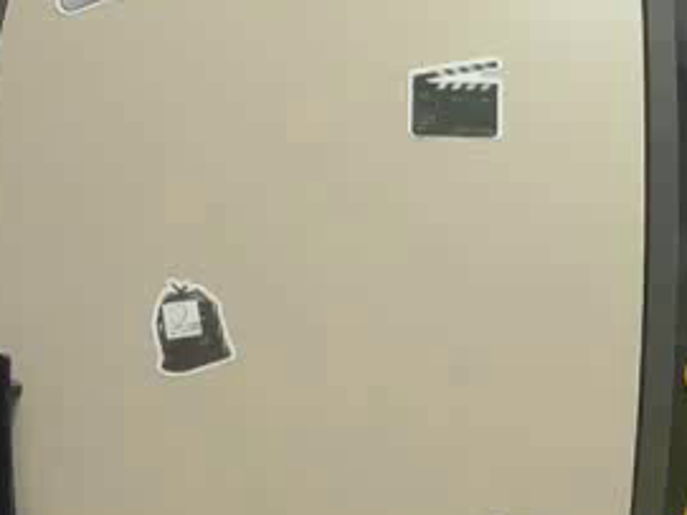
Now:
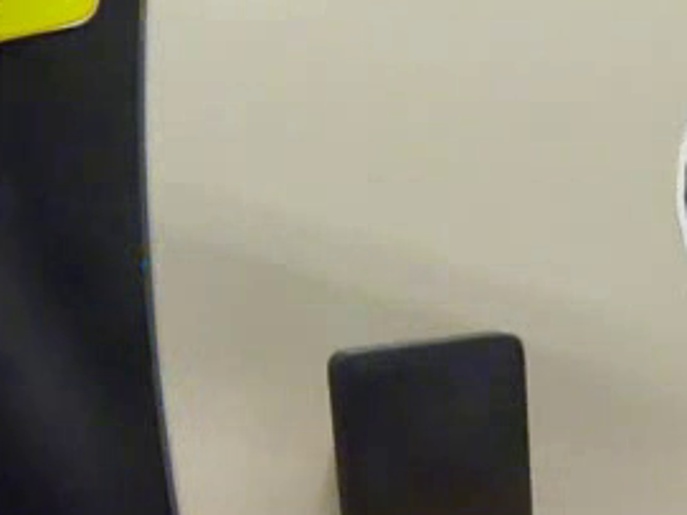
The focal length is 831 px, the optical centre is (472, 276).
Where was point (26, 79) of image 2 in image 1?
out of view
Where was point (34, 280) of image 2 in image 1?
out of view
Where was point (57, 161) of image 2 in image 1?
out of view
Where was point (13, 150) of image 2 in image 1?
out of view
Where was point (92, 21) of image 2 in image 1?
out of view
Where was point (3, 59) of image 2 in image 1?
out of view
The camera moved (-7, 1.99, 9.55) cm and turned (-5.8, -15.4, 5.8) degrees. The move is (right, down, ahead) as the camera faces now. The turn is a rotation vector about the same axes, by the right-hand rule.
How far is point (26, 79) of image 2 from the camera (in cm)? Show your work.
Same point in image 1: out of view, so can't triangulate
Depth ≈ 80.8 cm
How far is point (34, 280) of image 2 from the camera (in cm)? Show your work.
Same point in image 1: out of view, so can't triangulate
Depth ≈ 80.9 cm
